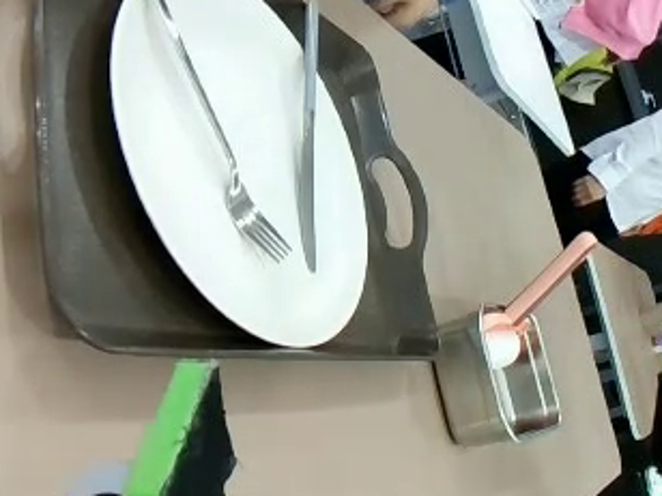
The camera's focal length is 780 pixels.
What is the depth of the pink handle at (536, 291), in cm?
71.0
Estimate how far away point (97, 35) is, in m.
0.39
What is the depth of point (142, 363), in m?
0.35
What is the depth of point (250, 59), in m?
0.52
